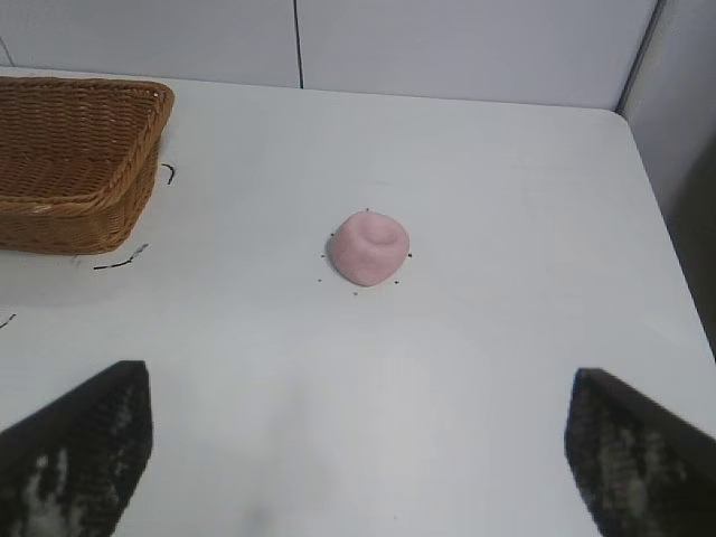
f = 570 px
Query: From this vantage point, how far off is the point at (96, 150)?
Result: 58.2 cm.
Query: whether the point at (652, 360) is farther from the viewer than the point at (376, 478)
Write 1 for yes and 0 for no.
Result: 1
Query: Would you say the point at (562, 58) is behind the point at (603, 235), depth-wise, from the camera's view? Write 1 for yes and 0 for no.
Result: 1
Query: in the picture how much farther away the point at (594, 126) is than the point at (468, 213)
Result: 12.0 cm.
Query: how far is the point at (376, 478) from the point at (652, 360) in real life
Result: 22.9 cm.
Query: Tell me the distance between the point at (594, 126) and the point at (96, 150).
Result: 54.6 cm.
